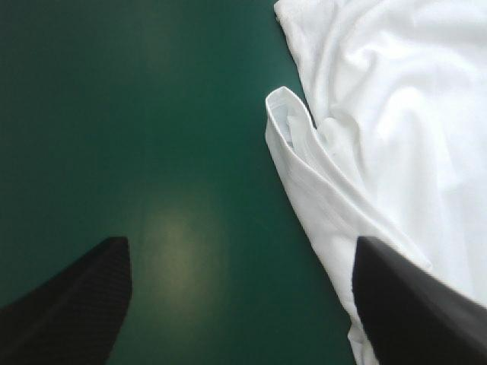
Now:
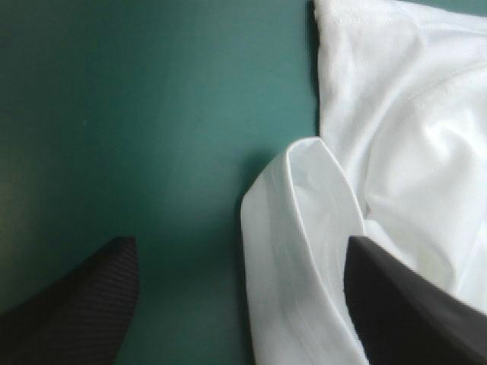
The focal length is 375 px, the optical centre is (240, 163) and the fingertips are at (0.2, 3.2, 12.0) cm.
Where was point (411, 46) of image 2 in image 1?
[333, 11]
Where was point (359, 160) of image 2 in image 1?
[322, 88]
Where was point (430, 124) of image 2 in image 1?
[350, 52]
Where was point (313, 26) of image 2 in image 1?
[279, 26]
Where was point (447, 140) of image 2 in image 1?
[367, 56]
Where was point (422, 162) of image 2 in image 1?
[350, 76]
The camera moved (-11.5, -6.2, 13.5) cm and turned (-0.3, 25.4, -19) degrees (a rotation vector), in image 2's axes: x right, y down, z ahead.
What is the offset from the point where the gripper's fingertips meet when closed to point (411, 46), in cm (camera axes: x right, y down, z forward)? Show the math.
In image 1: (333, 11)
Lens distortion: small
Corrected for the turn = (333, 11) rotated by (0.3, -25.4, 19) degrees = (211, 25)
Disparity in x = 211 - 411 = -200 px
Pixels from centre = 211 - 240 = -29 px
Depth = (focal length * move right - pixels from centre * move ahead) / disparity = (375 * (-11.5) - (-29) * 13.5) / (-200) = (-4312.5 - (-391.5)) / (-200) = -3921 / (-200) = 19.6 cm
Right of the camera = (x - centre x) * depth / focal length = (411 - 240) * 19.6 / 375 = 8.9 cm
Down from the camera = (y - centre y) * depth / focal length = (46 - 163) * 19.6 / 375 = -6.1 cm
From the fingertips = (right, down, depth) - fingertips = (8.9, -6.1, 19.6) - (0.2, 3.2, 12.0) = (8.7, -9.3, 7.6) cm
If I closed now, would that point be between the fingertips? no
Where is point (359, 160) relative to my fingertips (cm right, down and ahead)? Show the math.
In image 1: (322, 88)
Lens distortion: small
Corrected for the turn = (322, 88) rotated by (0.3, -25.4, 19) degrees = (177, 90)
Disparity in x = 177 - 359 = -182 px
Pixels from centre = 177 - 240 = -63 px
Depth = (focal length * move right - pixels from centre * move ahead) / disparity = (375 * (-11.5) - (-63) * 13.5) / (-182) = (-4312.5 - (-850.5)) / (-182) = -3462 / (-182) = 19.0 cm
Right of the camera = (x - centre x) * depth / focal length = (359 - 240) * 19.0 / 375 = 6.0 cm
Down from the camera = (y - centre y) * depth / focal length = (160 - 163) * 19.0 / 375 = -0.2 cm
From the fingertips = (right, down, depth) - fingertips = (6.0, -0.2, 19.0) - (0.2, 3.2, 12.0) = (5.8, -3.4, 7.0) cm
If I closed now, would that point be between the fingertips? no
